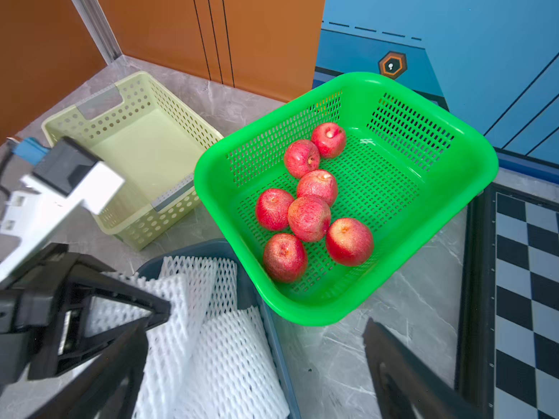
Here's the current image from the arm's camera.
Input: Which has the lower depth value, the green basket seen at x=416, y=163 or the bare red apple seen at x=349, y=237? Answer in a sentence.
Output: When the green basket seen at x=416, y=163 and the bare red apple seen at x=349, y=237 are compared by distance to the camera, the closer is the bare red apple.
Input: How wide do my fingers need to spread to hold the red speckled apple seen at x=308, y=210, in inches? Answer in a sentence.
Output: The estimated width of the red speckled apple seen at x=308, y=210 is 2.2 in.
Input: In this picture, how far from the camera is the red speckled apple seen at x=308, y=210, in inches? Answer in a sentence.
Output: From the lens, the red speckled apple seen at x=308, y=210 is about 12.5 in away.
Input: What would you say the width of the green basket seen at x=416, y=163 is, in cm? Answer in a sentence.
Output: For the green basket seen at x=416, y=163, the width is 26.7 cm.
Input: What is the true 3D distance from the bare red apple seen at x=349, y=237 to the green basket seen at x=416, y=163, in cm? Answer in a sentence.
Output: The distance separating the bare red apple seen at x=349, y=237 and the green basket seen at x=416, y=163 is roughly 22.1 cm.
